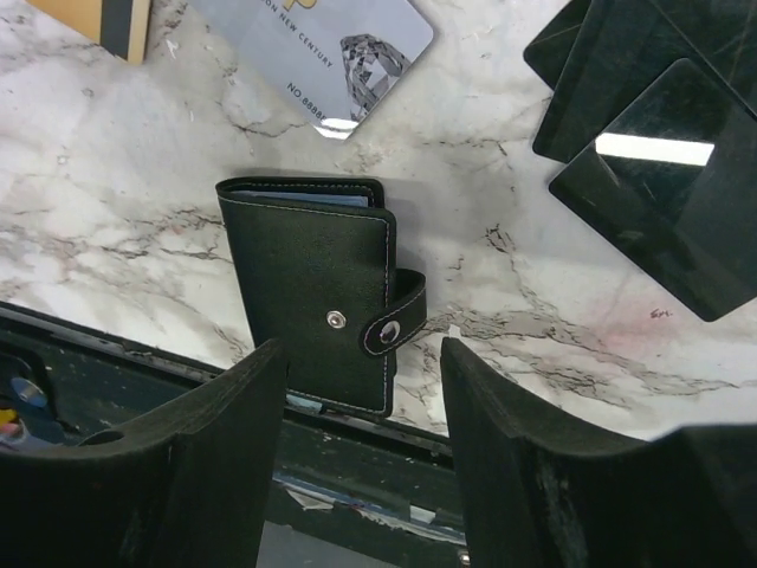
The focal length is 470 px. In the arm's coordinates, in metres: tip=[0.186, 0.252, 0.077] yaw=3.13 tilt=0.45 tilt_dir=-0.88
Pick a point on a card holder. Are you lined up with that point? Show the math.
Card holder: pixel (324, 289)
Going straight down, the gripper lands at: (397, 284)
Offset right in the image ≈ -0.032 m
Offset up in the image ≈ -0.006 m
Image right, in the arm's axes = (cos(yaw), sin(yaw)) = (cos(3.13), sin(3.13)) = (-1.000, 0.012)
Image up, in the arm's axes = (-sin(yaw), cos(yaw)) = (-0.012, -1.000)
Move = offset right × image right + offset up × image up = -0.032 × (-1.000, 0.012) + (-0.006) × (-0.012, -1.000) = (0.032, 0.006) m
Goal = tip + move = (0.186, 0.252) + (0.032, 0.006) = (0.218, 0.258) m
Length of the move = √(0.032² + 0.006²) = 0.033 m
Lined up (within 0.02 m)? 0.033 ≥ 0.02, so no
